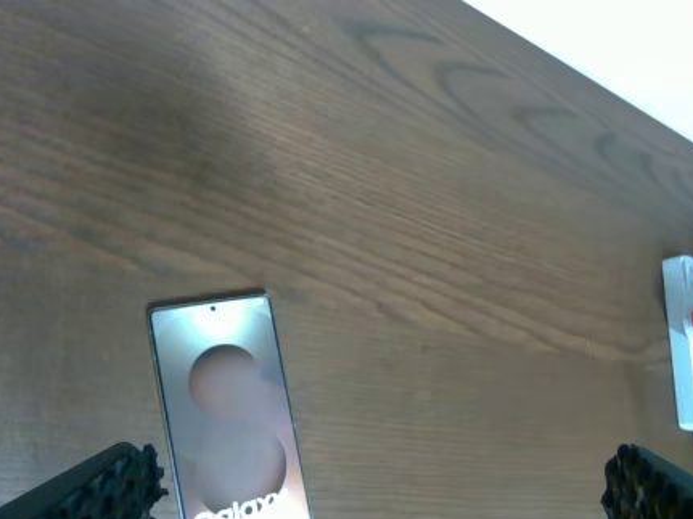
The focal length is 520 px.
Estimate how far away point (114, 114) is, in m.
0.327
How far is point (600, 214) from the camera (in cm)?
59.7
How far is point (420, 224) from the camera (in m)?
0.446
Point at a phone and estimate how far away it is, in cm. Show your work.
Position in the image: (230, 433)
Edge pixels: (169, 443), (292, 420)
Size in pixels = √((292 − 169)² + (443 − 420)²) = 125 px
Physical size ≈ 7.7 cm
Depth = focal length × physical size / size in pixels = 520 × 7.7 / 125 = 32.0 cm
